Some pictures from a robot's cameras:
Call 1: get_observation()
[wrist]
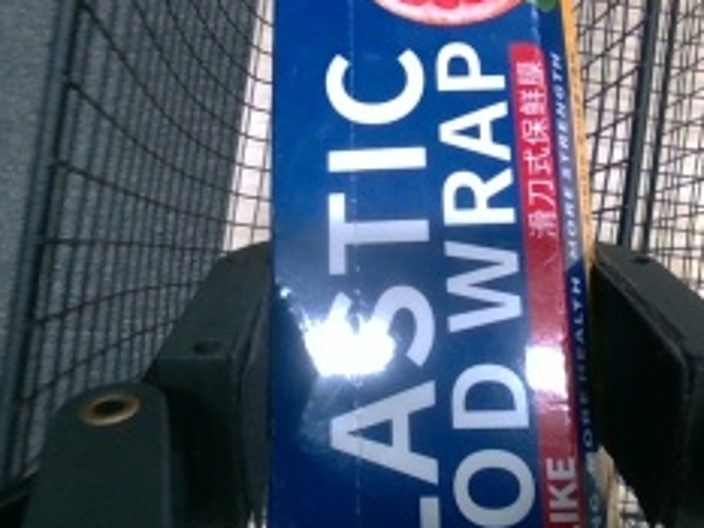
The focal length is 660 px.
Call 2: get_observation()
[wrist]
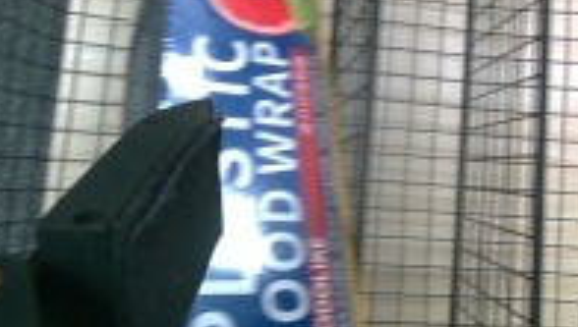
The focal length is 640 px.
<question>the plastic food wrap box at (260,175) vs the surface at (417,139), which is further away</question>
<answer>The surface at (417,139)</answer>
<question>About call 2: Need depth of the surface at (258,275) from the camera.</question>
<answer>About 6.0 in</answer>
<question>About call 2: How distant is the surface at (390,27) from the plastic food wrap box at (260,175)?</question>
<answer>About 7.5 in</answer>
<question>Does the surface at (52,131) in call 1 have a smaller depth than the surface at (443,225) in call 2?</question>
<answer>Yes</answer>
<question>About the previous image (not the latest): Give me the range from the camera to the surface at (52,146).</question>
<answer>About 4.2 in</answer>
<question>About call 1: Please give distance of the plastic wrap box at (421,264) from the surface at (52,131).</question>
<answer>About 2.6 in</answer>
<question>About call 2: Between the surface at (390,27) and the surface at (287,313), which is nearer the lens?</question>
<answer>The surface at (287,313)</answer>
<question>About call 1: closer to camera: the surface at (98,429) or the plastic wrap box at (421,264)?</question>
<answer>The surface at (98,429)</answer>
